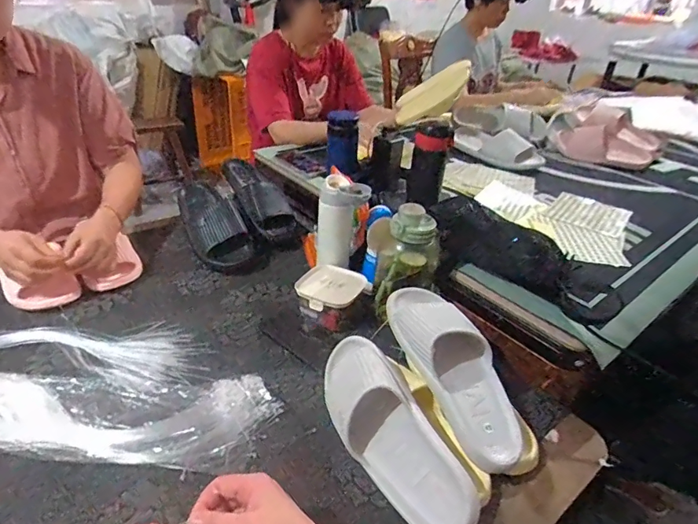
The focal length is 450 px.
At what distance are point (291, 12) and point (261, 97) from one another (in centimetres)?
25.8

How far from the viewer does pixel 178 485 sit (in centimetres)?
52.9

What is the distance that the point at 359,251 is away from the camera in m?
0.934

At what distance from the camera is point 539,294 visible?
74.1cm

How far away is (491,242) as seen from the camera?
780mm

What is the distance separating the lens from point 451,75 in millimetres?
1332

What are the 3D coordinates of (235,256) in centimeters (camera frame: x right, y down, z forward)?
(-23.6, -1.2, 93.4)

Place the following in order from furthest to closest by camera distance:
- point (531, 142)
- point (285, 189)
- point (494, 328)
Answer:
point (531, 142) → point (285, 189) → point (494, 328)

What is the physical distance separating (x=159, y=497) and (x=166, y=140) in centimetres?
245.3

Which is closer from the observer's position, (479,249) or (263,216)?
(479,249)

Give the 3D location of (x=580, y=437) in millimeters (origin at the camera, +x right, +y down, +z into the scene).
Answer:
(327, 247, 635)

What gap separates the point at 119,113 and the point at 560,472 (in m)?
1.094

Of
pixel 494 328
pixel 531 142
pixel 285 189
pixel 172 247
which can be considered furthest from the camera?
pixel 531 142

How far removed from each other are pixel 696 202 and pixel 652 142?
0.282m

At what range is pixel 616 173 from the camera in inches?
46.13

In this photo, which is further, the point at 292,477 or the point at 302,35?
the point at 302,35

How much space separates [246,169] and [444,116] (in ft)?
2.326

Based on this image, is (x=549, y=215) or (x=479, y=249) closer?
(x=479, y=249)

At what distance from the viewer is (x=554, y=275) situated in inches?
28.40

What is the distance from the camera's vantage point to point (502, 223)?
77.9 cm

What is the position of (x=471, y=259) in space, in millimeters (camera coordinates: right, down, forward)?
(217, -5, 799)

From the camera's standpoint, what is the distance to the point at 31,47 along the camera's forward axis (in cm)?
90.7

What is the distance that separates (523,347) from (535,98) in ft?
4.548
